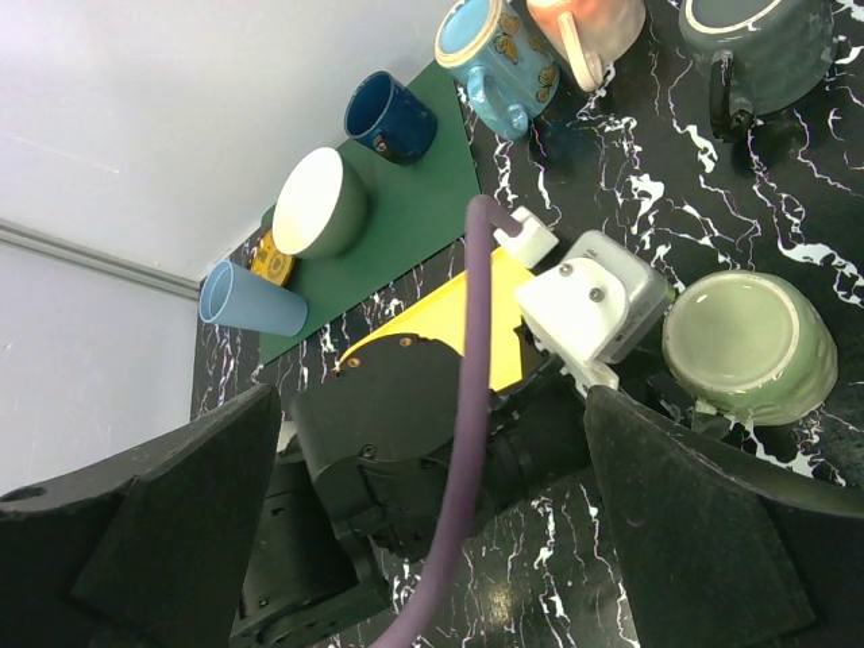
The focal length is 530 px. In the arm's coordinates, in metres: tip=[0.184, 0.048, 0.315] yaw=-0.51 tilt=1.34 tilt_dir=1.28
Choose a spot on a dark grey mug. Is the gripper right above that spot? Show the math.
Dark grey mug: at (763, 53)
Where the gripper would land: (738, 479)
Error right in the picture ≈ 0.088 m
Error up in the picture ≈ 0.269 m
Picture right, in the arm's axes = (cos(yaw), sin(yaw)) = (cos(-0.51), sin(-0.51)) = (0.873, -0.488)
Picture up, in the arm's axes = (-sin(yaw), cos(yaw)) = (0.488, 0.873)
Move = error right × picture right + error up × picture up = 0.088 × (0.873, -0.488) + 0.269 × (0.488, 0.873) = (0.208, 0.192) m
Goal = tip + move = (0.184, 0.048) + (0.208, 0.192) = (0.392, 0.240) m
Length of the move = √(0.208² + 0.192²) = 0.283 m
Lined up (within 0.02 m)? 0.283 ≥ 0.02, so no
